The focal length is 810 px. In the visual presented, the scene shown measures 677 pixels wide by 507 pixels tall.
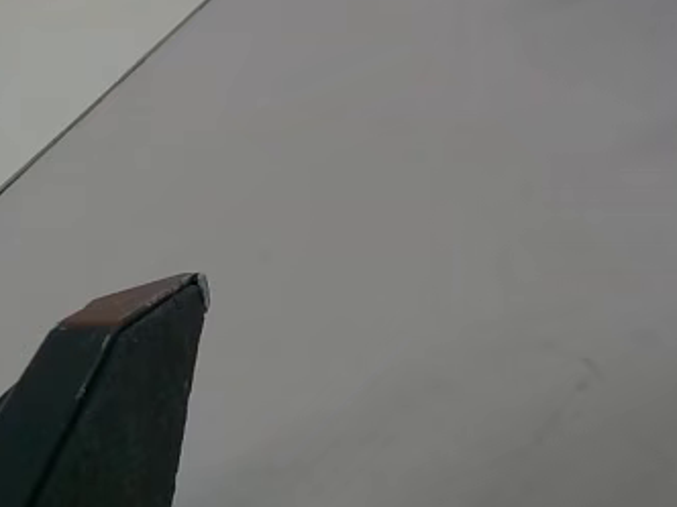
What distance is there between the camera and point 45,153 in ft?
0.88

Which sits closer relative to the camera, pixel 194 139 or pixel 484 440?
pixel 484 440

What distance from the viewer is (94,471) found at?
70 mm

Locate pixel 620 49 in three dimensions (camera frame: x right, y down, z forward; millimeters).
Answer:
(99, -72, 277)

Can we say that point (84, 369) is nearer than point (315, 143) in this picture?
Yes

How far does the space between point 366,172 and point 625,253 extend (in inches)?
3.18

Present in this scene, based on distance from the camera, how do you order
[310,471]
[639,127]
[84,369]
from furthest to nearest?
[639,127], [310,471], [84,369]

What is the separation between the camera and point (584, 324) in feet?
0.68

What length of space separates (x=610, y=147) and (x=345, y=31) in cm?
10.6

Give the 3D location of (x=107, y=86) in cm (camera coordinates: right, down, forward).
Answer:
(-7.9, -5.8, 28.6)

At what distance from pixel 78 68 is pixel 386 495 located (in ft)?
0.64

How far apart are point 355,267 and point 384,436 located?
5.3 cm

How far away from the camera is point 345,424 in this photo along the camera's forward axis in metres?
0.19

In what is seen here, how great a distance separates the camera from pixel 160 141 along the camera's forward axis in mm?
267

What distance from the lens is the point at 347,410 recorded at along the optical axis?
196 mm

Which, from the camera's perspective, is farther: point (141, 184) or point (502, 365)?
point (141, 184)

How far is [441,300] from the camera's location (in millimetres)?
216

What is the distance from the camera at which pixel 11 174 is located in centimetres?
26.4

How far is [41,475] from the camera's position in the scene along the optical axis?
64mm

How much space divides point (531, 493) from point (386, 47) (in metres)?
0.17

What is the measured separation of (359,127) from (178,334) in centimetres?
17.5

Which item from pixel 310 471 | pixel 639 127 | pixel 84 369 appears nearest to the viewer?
pixel 84 369

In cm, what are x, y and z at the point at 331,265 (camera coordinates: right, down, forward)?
(-0.1, 0.3, 22.7)
